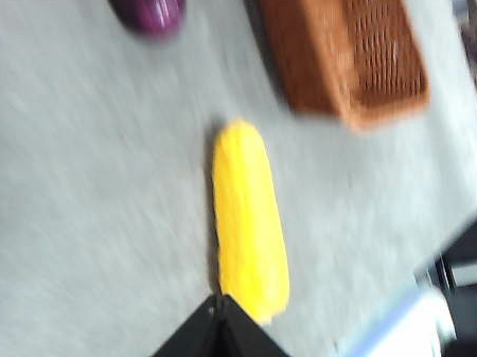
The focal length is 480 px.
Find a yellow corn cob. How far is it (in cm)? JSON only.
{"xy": [251, 252], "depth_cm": 29.2}
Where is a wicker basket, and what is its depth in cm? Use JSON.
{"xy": [349, 59], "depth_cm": 48.9}
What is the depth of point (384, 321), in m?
0.463
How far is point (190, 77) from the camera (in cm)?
33.0
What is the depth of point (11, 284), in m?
0.218
